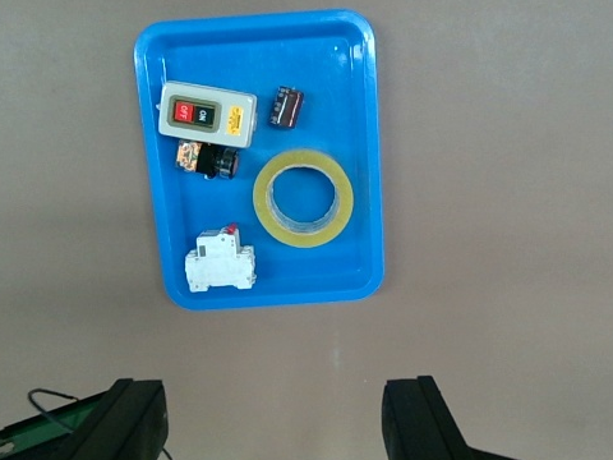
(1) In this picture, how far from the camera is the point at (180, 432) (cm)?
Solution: 68.1 cm
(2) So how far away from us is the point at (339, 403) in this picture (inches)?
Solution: 26.4 in
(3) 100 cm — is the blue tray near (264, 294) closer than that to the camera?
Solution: Yes
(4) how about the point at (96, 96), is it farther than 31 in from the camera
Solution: No
